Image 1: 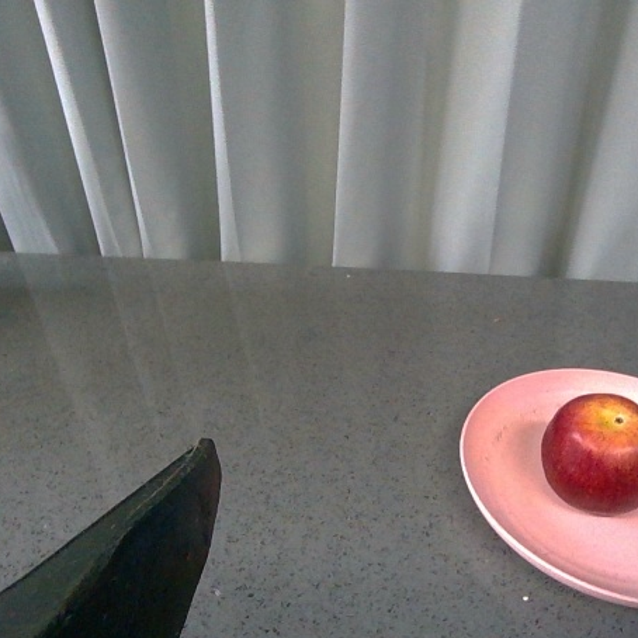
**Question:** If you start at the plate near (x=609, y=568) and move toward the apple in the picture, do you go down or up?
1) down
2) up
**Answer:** 2

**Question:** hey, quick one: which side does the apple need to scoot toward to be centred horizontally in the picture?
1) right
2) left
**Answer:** 2

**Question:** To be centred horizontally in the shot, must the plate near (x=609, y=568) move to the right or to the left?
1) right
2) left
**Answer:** 2

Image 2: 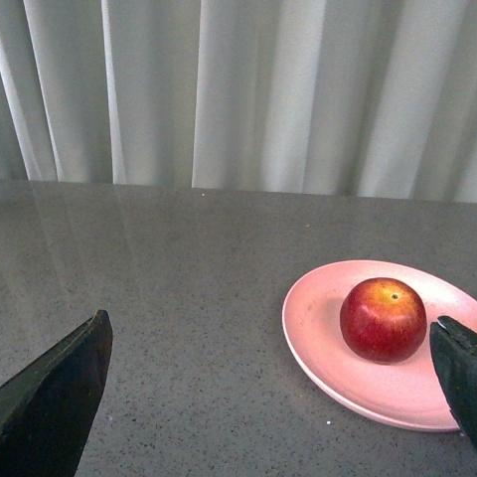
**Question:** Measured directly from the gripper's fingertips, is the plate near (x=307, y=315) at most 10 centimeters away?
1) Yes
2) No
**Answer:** 2

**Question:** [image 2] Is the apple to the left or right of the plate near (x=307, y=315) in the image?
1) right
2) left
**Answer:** 1

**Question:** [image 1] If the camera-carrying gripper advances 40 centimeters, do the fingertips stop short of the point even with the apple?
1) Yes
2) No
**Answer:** 2

